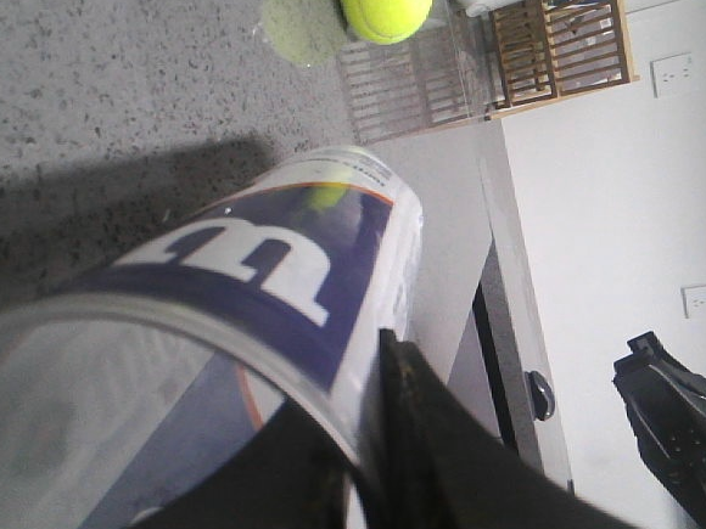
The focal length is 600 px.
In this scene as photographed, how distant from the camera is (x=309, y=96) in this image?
30.1cm

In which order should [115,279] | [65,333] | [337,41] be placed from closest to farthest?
[115,279] < [65,333] < [337,41]

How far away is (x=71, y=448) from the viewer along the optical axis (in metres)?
0.14

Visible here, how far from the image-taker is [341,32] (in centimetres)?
36.2

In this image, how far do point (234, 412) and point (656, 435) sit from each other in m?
0.29

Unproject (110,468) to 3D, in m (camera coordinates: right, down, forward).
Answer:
(-0.060, 0.050, 0.151)

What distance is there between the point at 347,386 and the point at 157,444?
8.5 centimetres

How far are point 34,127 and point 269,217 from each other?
2.47 inches

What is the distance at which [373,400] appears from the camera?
9.7cm

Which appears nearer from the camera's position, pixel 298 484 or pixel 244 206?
pixel 298 484

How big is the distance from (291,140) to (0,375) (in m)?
0.17

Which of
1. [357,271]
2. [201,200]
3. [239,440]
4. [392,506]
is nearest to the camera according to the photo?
[392,506]

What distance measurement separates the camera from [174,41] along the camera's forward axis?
0.20 meters

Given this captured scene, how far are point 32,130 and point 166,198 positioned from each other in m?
0.05

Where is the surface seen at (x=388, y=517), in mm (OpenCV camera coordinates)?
(5, 35, 84)

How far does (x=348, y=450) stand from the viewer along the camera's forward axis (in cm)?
8.2

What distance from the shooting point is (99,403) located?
0.502ft

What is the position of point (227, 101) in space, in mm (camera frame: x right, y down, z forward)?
(-47, -61, 226)

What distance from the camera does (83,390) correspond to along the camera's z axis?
150mm

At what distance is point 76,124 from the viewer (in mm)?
155

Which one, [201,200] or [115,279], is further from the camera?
[201,200]

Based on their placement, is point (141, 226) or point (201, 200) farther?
point (201, 200)

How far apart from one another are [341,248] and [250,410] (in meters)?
0.07
